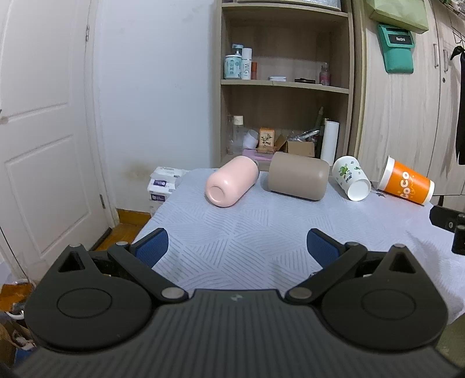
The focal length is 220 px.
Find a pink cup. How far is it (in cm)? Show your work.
Position in the image: (231, 185)
Opposite edges: (219, 168), (244, 194)
Apparent span = sqrt((244 - 219)^2 + (194 - 168)^2) = 36 px
Physical span ≈ 6.0 cm
Distance = focal length * physical span / apparent span = 220 * 6.0 / 36 = 36.7 cm
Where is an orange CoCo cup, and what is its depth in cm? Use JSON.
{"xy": [406, 185], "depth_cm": 35.8}
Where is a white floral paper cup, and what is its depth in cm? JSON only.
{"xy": [352, 176], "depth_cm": 37.5}
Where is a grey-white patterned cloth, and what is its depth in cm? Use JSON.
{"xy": [261, 229], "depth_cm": 30.2}
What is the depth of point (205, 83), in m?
1.03
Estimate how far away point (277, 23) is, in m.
0.76
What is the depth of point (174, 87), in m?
1.06
